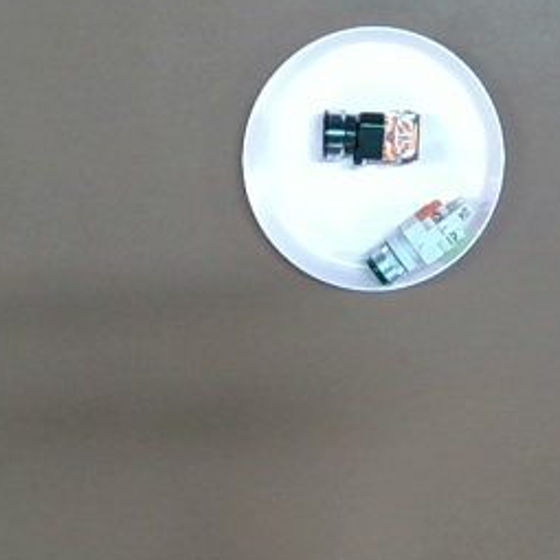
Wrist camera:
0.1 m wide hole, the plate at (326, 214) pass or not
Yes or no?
no
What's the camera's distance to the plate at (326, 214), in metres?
0.619 m from the camera.
